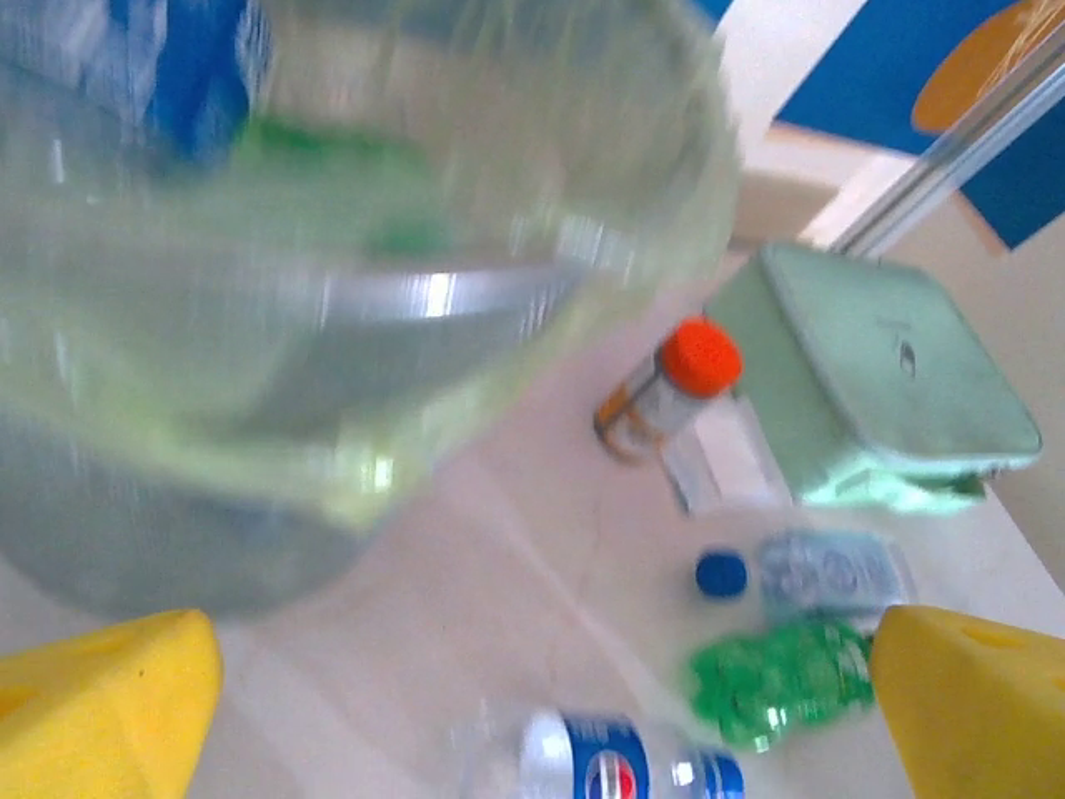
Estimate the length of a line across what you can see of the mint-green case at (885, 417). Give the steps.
True span ≈ 26.7 cm
Opposite edges: (768, 247), (949, 510)
Apparent span = √((949 − 768)² + (510 − 247)²) = 319 px
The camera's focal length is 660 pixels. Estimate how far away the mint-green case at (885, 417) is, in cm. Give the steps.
Distance from the camera = focal length × true span / apparent span = 660 × 26.7 / 319 = 55.2 cm
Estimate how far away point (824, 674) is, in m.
0.38
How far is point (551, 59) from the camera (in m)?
0.25
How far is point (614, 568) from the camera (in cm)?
42.9
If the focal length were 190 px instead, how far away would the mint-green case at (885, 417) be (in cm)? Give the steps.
Distance from the camera = focal length × true span / apparent span = 190 × 26.7 / 319 = 15.9 cm
